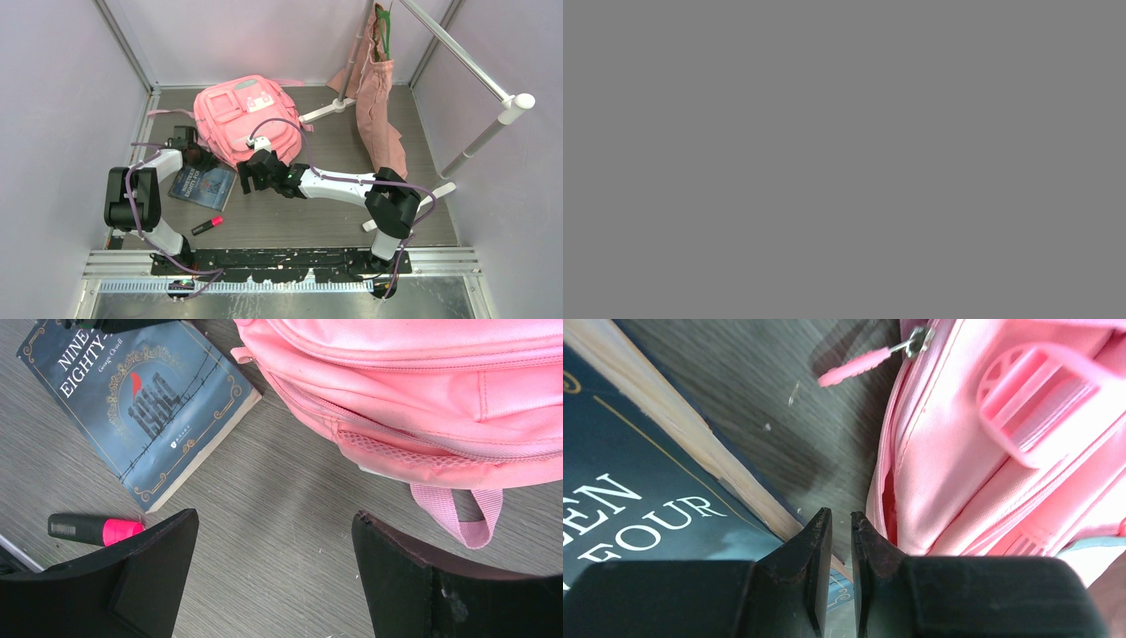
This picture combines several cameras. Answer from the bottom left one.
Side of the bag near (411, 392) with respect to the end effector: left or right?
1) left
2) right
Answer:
2
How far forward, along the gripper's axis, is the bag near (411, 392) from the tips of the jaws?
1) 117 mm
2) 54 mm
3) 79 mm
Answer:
2
